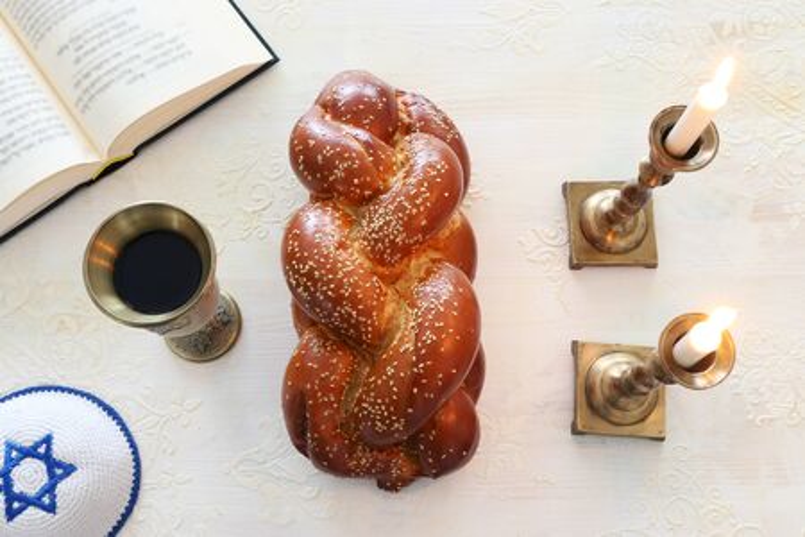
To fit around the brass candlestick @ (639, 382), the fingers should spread 8 cm.
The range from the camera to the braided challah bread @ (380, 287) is 85 cm.
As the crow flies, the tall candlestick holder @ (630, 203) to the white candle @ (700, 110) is 13 cm.
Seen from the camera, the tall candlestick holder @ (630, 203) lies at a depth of 93 cm.
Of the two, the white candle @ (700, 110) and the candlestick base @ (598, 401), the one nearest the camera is the white candle.
